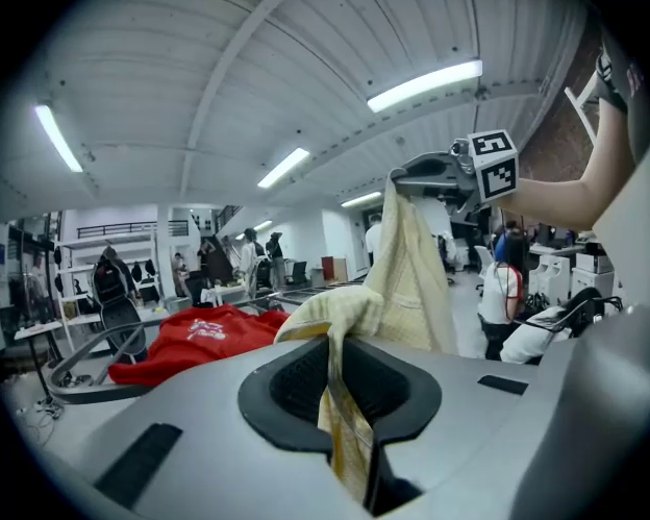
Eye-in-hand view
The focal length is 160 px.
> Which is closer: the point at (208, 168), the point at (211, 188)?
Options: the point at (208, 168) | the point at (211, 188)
the point at (208, 168)
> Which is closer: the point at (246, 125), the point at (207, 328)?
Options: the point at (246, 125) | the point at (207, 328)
the point at (207, 328)
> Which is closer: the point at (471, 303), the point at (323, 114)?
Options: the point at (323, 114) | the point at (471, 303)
the point at (323, 114)
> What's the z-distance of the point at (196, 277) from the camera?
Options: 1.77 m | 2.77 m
2.77 m
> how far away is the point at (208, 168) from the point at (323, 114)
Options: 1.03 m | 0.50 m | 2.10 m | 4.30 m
2.10 m
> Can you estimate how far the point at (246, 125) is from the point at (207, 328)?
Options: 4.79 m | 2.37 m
2.37 m
